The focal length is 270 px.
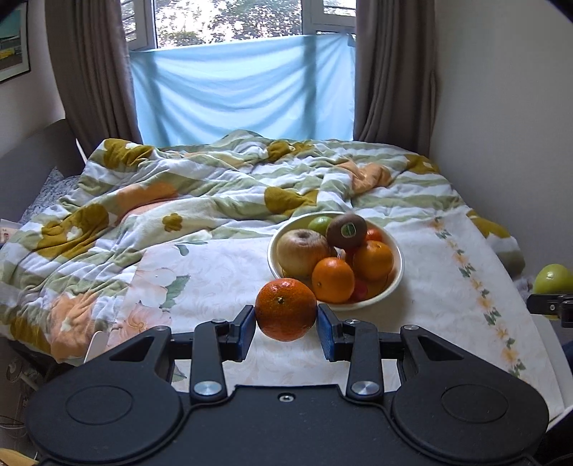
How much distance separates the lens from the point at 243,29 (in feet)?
3.487

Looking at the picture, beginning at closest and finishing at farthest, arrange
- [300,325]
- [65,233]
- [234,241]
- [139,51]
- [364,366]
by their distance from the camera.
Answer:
[364,366] < [300,325] < [234,241] < [65,233] < [139,51]

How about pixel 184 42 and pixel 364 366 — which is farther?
pixel 184 42

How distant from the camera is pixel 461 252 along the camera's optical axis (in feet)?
1.339

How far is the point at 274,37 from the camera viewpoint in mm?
1094

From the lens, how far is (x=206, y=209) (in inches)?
30.90

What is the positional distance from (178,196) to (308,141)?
674mm

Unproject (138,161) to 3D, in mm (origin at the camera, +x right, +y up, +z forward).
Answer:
(-583, 353, 897)

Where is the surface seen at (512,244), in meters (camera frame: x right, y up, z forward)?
(0.615, 0.018, 0.535)

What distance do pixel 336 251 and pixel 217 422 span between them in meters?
0.328

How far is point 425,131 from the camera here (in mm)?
1224

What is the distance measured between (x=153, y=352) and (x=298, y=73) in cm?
154.8

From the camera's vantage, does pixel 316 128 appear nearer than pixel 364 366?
No

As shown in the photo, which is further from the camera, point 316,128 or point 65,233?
point 316,128

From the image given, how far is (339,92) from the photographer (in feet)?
4.368

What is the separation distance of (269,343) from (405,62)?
1462 mm

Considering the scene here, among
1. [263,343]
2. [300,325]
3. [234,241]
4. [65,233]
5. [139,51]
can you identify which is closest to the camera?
[300,325]

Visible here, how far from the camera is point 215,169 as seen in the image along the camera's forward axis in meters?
0.945

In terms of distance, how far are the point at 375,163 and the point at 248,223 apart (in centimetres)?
58.1

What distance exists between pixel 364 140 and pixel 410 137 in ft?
0.931

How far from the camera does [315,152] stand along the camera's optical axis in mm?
1097

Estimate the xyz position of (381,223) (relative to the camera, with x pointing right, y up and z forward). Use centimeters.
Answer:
(28.6, 8.2, 76.9)

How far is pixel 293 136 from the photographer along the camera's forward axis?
1.478 meters
